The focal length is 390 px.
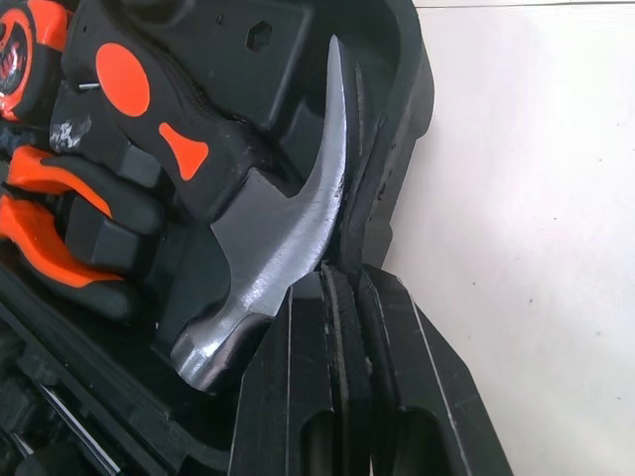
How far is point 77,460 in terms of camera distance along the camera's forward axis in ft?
0.468

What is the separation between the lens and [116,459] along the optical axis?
13.4 cm

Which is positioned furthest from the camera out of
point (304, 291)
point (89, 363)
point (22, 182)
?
point (22, 182)

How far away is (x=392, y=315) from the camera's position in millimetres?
69

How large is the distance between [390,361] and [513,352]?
0.067 m

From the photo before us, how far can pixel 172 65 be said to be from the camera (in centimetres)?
13.2

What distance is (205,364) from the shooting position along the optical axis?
0.107 m

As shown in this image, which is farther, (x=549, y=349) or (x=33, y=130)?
(x=33, y=130)

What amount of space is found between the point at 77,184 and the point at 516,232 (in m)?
0.158

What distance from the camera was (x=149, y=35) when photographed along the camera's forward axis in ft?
0.483

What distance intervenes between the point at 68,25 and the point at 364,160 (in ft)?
0.528

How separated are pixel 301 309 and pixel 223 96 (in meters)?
0.087

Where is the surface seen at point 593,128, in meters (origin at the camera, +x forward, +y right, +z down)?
(0.110, 0.079, -0.031)

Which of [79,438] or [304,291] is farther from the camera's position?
[79,438]

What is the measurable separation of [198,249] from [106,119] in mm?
64

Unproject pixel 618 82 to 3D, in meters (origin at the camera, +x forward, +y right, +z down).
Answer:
(0.109, 0.085, -0.044)

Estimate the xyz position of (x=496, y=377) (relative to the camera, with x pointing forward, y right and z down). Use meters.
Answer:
(0.111, 0.051, 0.040)

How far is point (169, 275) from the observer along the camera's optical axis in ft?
0.489

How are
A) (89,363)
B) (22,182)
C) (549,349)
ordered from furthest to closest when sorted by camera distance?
(22,182)
(89,363)
(549,349)

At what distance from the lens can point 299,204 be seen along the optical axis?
0.323ft

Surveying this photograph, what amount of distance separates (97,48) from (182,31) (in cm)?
3.3

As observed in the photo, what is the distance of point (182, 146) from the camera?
0.125 metres

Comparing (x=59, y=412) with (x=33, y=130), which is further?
(x=33, y=130)
